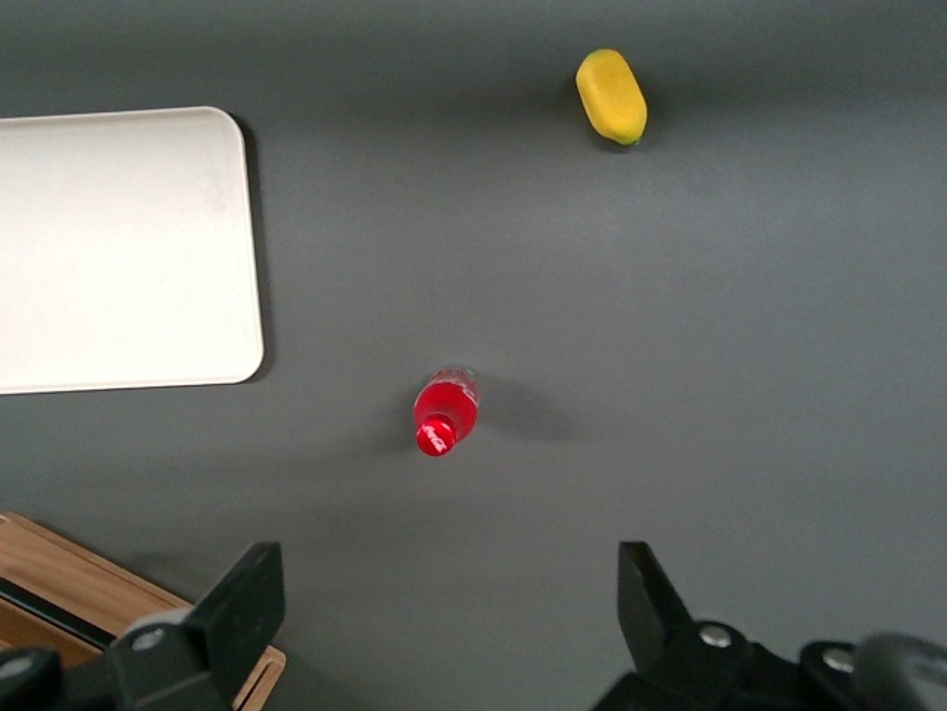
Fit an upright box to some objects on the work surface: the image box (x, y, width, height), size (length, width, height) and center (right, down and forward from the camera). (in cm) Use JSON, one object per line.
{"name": "red bottle", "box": [414, 367, 65, 89], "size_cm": [4.6, 4.3, 18.8], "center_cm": [-1.9, 3.5, 49.3]}

